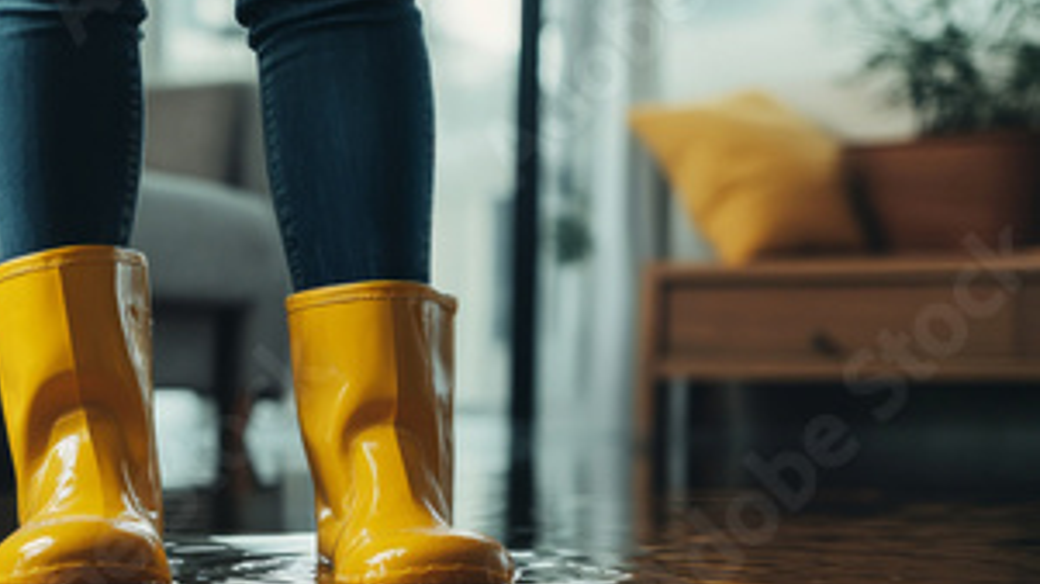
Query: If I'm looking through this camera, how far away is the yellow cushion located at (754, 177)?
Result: 415.9 cm
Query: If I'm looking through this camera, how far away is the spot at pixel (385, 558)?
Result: 196.9 cm
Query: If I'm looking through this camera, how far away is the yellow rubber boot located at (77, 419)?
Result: 201.5 cm
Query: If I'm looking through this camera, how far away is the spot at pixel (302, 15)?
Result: 202.6 cm
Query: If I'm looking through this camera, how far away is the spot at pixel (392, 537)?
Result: 197.7 cm
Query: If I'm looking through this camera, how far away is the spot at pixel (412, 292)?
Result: 203.5 cm
